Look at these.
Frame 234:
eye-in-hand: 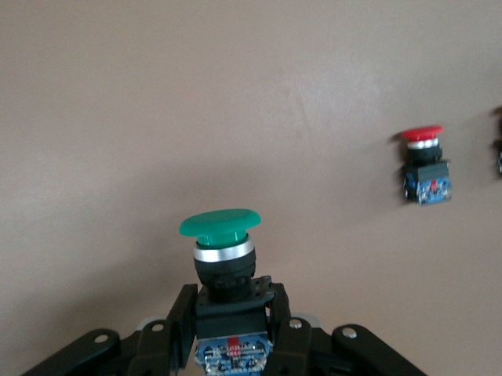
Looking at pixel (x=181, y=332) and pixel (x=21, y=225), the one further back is pixel (x=21, y=225).
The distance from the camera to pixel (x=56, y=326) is 34 cm.
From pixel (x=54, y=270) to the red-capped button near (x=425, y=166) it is 41 cm.
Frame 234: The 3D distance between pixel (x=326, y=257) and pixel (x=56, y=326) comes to 32 cm.
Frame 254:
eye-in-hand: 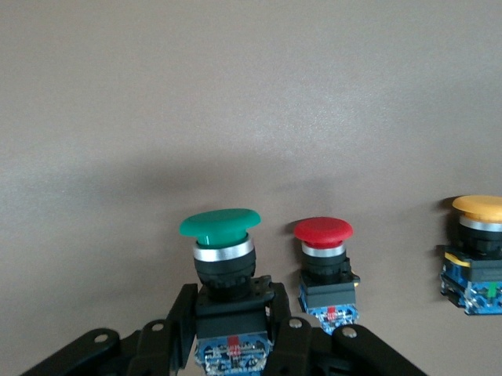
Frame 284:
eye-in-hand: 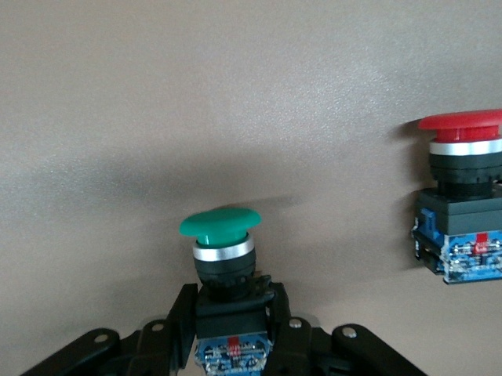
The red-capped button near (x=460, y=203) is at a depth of 13 cm.
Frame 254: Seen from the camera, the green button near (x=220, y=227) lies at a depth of 13 cm.
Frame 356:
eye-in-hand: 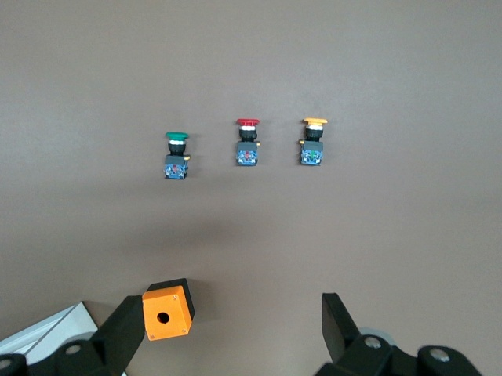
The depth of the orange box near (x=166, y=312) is 52 cm.
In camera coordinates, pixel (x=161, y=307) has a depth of 52 cm.
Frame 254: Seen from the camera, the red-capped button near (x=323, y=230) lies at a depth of 19 cm.
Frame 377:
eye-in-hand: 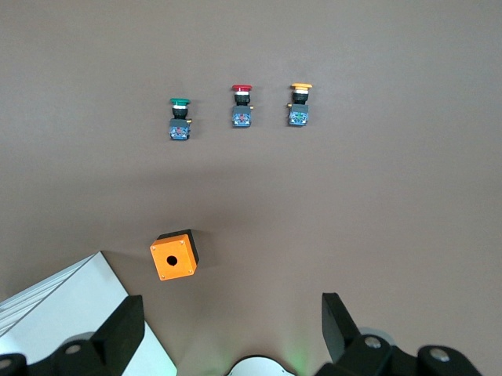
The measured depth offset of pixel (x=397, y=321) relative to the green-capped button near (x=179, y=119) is 12 cm.
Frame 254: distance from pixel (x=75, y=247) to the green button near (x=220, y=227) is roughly 14 cm
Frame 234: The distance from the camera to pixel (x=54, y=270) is 33 cm.
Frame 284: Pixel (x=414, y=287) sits 17 cm from the camera.
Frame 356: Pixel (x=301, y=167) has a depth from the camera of 54 cm.
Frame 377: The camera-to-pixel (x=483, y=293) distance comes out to 68 cm.
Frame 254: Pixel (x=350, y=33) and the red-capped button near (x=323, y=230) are 13 cm apart.
